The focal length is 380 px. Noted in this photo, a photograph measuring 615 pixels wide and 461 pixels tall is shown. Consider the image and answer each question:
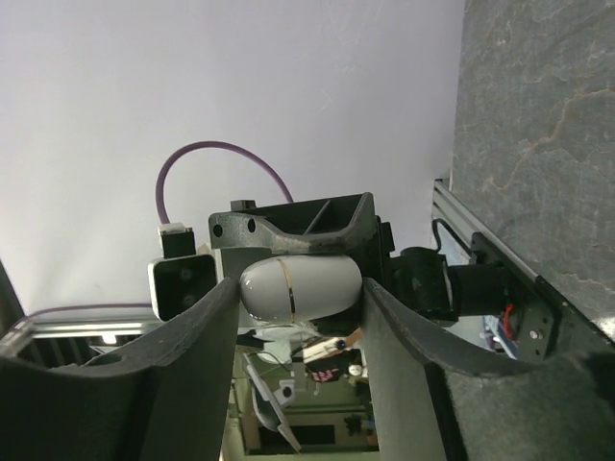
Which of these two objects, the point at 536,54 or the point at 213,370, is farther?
the point at 536,54

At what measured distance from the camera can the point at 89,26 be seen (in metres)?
0.624

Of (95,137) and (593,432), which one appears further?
(95,137)

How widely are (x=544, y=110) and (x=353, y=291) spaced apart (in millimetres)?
346

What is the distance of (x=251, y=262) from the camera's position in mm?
231

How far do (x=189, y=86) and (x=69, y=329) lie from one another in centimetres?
59.6

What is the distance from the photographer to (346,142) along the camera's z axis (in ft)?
2.286

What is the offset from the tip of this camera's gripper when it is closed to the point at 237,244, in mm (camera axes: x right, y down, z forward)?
(-37, -13, 67)

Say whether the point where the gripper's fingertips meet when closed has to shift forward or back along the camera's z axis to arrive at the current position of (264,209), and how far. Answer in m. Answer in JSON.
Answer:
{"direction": "forward", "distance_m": 0.071}

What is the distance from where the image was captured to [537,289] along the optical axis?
1.263 feet

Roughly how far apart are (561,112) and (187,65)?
56.4cm

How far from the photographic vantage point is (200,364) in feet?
0.272

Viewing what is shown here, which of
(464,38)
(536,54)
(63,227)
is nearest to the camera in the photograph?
(536,54)

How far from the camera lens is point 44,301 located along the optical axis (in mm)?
842

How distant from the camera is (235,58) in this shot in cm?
64.2

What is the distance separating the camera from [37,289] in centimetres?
83.0

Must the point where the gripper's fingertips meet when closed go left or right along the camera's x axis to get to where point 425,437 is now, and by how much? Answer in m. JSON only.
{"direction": "right", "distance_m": 0.023}

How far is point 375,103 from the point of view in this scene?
668 mm

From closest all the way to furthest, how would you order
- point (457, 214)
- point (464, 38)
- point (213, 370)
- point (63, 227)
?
point (213, 370) < point (464, 38) < point (457, 214) < point (63, 227)

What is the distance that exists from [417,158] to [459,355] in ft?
2.226

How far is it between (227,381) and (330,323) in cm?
4.5

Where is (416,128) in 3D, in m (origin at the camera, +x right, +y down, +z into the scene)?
(0.202, -0.188, 0.684)

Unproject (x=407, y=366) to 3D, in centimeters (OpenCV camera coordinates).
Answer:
(2.1, 2.7, 7.5)

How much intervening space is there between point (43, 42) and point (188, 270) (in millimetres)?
632

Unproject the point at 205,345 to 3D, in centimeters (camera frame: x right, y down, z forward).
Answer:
(-2.4, 2.7, 8.8)

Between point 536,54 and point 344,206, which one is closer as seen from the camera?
point 344,206

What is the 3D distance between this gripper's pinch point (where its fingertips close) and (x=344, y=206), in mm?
69
